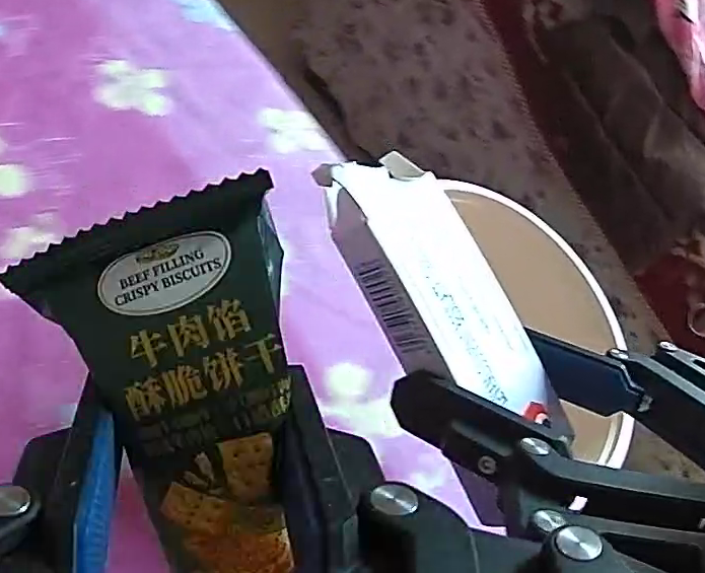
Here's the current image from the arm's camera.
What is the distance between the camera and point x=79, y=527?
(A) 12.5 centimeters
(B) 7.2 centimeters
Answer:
(B)
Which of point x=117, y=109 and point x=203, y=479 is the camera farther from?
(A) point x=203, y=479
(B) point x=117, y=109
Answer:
(B)
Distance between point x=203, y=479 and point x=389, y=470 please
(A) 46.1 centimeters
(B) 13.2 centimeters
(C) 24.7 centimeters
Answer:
(B)
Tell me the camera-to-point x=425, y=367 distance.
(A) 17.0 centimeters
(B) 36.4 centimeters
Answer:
(A)
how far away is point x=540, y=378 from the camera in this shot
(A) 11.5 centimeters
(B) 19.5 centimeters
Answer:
(B)
